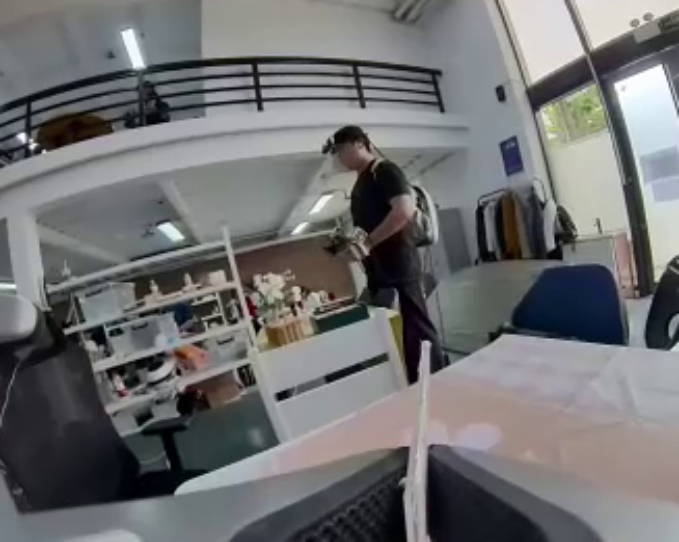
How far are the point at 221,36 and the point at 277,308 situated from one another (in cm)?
397.2

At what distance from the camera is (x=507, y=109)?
3.25 m

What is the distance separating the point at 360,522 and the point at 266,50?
470.5 cm

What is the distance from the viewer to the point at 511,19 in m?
3.17

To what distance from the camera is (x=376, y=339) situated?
0.80 meters

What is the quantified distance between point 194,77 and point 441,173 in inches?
142.27

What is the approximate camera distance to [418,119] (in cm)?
372.9

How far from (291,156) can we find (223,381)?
266.0cm

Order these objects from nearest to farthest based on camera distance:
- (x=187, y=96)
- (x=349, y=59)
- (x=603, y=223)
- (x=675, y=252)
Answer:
1. (x=675, y=252)
2. (x=603, y=223)
3. (x=187, y=96)
4. (x=349, y=59)

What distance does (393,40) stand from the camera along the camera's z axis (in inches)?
164.61

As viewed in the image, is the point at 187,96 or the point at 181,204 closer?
the point at 187,96

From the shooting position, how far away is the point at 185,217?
503.4 centimetres

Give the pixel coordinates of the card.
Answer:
(416, 464)

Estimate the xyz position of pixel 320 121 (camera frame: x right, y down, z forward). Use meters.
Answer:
(-0.255, -1.636, 3.383)

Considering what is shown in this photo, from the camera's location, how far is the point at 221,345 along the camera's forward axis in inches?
129.00

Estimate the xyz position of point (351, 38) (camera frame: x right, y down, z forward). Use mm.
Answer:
(9, -3301, 4012)

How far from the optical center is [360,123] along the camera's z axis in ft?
11.52

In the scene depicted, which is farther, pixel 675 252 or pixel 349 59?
pixel 349 59
